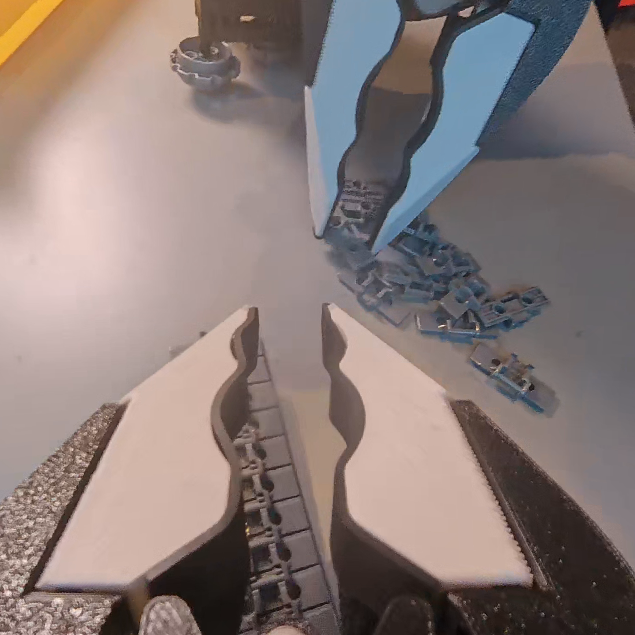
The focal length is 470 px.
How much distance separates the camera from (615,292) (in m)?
0.246

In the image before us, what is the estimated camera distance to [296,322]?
0.690ft

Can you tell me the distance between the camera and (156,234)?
22.7 centimetres

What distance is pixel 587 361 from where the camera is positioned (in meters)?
0.220

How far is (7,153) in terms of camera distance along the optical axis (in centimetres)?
24.2

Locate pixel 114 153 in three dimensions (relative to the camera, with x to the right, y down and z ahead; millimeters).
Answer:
(-110, -85, 253)

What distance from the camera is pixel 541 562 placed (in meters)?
0.064

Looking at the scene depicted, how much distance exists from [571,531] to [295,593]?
11.0 centimetres

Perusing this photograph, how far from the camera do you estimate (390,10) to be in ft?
0.568

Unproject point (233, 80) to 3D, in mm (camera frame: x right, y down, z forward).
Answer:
(-51, -135, 283)

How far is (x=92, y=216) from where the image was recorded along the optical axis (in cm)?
22.7

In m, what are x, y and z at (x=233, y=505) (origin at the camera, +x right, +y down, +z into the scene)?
(-0.014, 0.030, 0.071)

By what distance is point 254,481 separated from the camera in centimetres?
16.6
